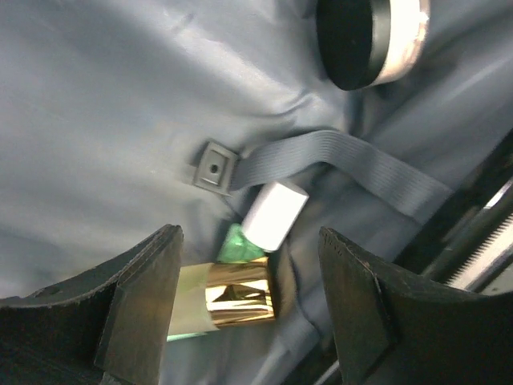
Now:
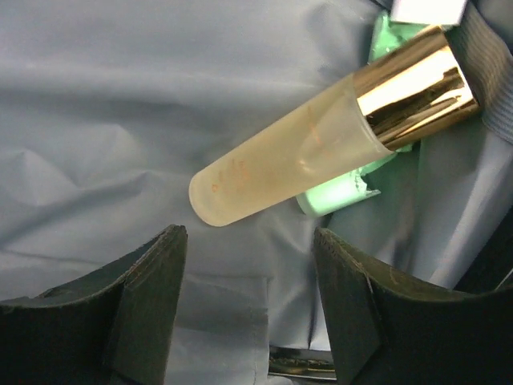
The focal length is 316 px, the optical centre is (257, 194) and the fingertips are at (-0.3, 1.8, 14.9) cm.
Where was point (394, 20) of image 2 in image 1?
[242, 233]
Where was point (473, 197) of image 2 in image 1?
[261, 372]
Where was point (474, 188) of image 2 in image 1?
[263, 366]
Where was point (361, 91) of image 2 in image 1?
[210, 284]
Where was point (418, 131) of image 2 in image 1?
[237, 323]
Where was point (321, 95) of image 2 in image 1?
[181, 272]
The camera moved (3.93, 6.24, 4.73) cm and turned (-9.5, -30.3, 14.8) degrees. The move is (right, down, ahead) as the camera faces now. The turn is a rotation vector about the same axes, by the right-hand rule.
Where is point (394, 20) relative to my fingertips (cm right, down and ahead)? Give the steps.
Match in image 1: (242, 233)
Lens distortion: small
With the camera's turn undone = (242, 233) rotated by (9.5, 30.3, -14.8) degrees = (425, 160)
Parallax in y = 160 - 20 = 140 px
Pixels from centre = 160 - 194 = -34 px
Depth = (focal length · move down - pixels from centre · move ahead) / parallax = (316 · 6.24 - (-34) · 4.73) / 140 = (1971.84 - (-160.82)) / 140 = 2132.66 / 140 = 15.2 cm
Right of the camera ≈ 6.7 cm
Down from the camera ≈ -8.5 cm
From the fingertips = (right, down, depth) - fingertips = (6.7, -8.5, 15.2) - (-0.3, 1.8, 14.9) = (7.0, -10.3, 0.3) cm
Would the fingertips close on that exact spot? no
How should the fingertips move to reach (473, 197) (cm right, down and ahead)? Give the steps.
Match in image 1: (261, 372)
Lens distortion: small
With the camera's turn undone = (261, 372) rotated by (9.5, 30.3, -14.8) degrees = (485, 305)
Parallax in y = 305 - 197 = 108 px
Pixels from centre = 305 - 194 = 111 px
Depth = (focal length · move down - pixels from centre · move ahead) / parallax = (316 · 6.24 - 111 · 4.73) / 108 = (1971.84 - 525.03) / 108 = 1446.81 / 108 = 13.4 cm
Right of the camera = (x - centre x) · depth / focal length = (473 - 257) · 13.4 / 316 = 9.2 cm
Down from the camera = (y - centre y) · depth / focal length = (197 - 194) · 13.4 / 316 = 0.1 cm
From the fingertips = (right, down, depth) - fingertips = (9.2, 0.1, 13.4) - (-0.3, 1.8, 14.9) = (9.5, -1.7, -1.5) cm
Would the fingertips close on that exact spot? no
